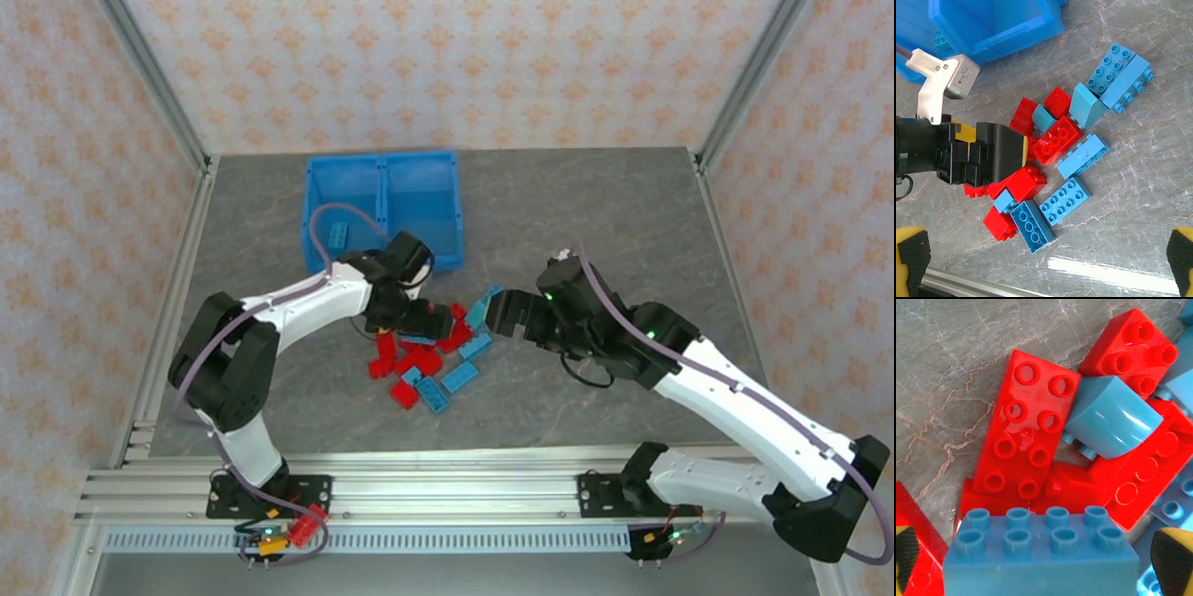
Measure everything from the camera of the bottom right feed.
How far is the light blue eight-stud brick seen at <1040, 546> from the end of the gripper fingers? 0.4 in.
